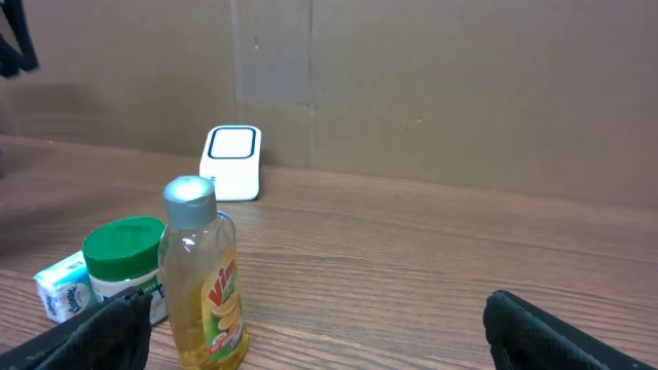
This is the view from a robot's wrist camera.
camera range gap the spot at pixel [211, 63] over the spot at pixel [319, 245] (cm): 18.7
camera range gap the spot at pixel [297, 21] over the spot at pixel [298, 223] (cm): 7.9
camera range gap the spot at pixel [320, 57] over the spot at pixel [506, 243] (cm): 12.3
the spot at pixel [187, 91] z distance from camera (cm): 65.2
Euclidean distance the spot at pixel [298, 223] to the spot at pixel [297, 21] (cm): 33.7
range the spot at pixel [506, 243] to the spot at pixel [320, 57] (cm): 40.8
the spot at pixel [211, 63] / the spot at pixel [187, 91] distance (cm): 8.1
